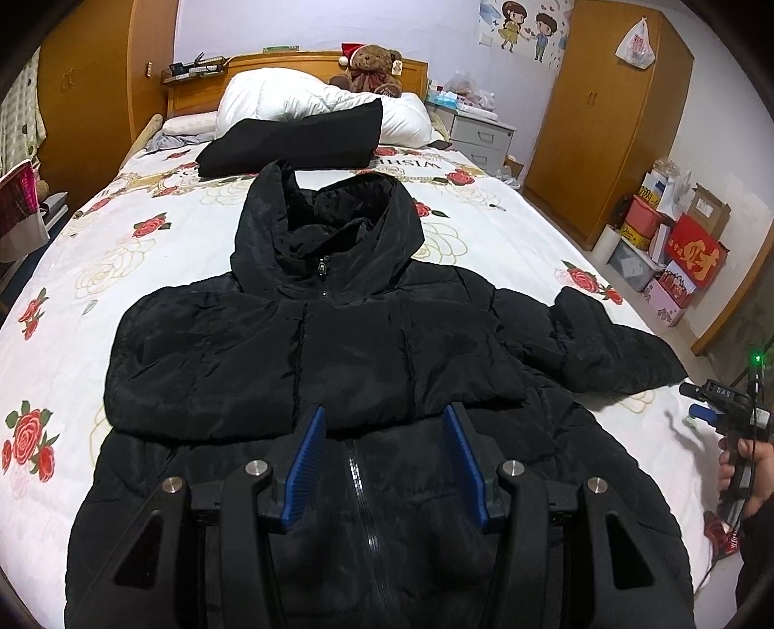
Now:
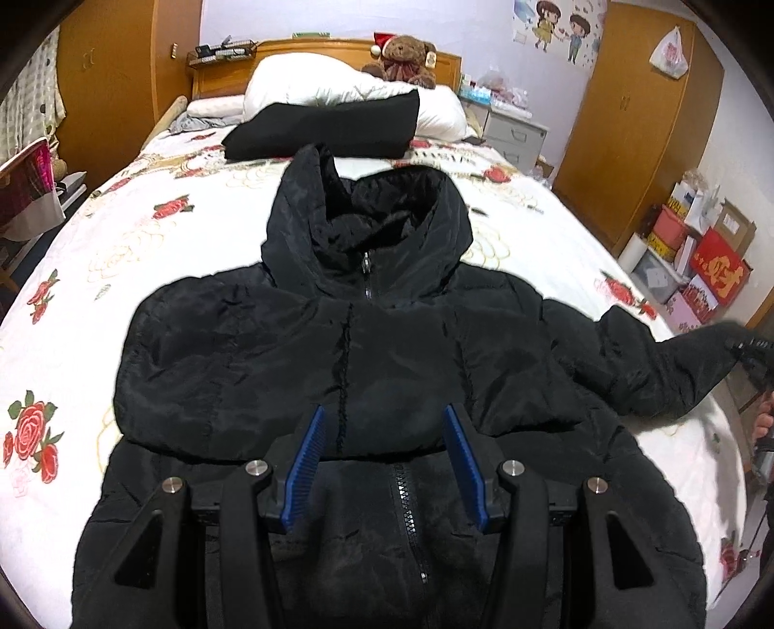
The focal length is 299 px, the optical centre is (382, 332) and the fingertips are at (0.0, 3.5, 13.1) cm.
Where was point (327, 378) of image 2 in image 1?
[283, 366]
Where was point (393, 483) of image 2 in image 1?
[344, 456]
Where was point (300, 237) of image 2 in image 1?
[264, 247]
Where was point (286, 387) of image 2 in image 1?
[249, 375]
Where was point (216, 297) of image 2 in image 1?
[191, 303]
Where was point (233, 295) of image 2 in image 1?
[204, 300]
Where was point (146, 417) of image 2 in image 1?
[132, 408]
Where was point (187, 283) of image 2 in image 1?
[166, 292]
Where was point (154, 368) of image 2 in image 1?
[138, 367]
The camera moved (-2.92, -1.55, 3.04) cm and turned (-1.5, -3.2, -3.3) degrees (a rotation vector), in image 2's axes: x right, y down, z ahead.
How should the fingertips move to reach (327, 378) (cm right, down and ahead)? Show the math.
In image 1: (283, 366)
Lens distortion: too large to triangulate
Depth ≈ 20.8 cm
Right of the camera = (x - centre x) × depth / focal length = (327 - 382) × 20.8 / 299 = -3.8 cm
Down from the camera = (y - centre y) × depth / focal length = (378 - 332) × 20.8 / 299 = 3.2 cm
Offset = (right, down, depth) - fingertips = (-3.8, 3.2, 20.8) - (0.0, 3.5, 13.1) = (-3.8, -0.3, 7.7) cm
Would the fingertips close on that exact spot? no
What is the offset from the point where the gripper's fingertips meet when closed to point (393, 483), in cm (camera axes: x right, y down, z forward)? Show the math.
In image 1: (344, 456)
Lens distortion: too large to triangulate
Depth ≈ 18.0 cm
Right of the camera ≈ 0.7 cm
Down from the camera ≈ 10.0 cm
Offset = (right, down, depth) - fingertips = (0.7, 10.0, 18.0) - (0.0, 3.5, 13.1) = (0.7, 6.5, 4.9) cm
Would the fingertips close on that exact spot? no
